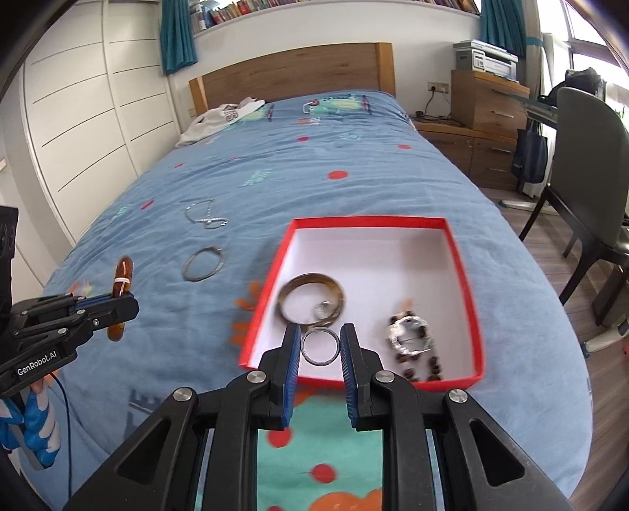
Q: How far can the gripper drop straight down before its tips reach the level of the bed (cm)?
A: 9.1 cm.
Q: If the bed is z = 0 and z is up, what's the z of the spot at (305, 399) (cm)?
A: 0.0 cm.
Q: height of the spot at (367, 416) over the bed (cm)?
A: 12.7 cm.
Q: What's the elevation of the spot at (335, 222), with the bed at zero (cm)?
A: 3.1 cm.
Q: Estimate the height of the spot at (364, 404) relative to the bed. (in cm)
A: 12.5 cm.
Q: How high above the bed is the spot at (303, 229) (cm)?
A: 2.1 cm.
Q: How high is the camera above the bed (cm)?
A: 20.7 cm.
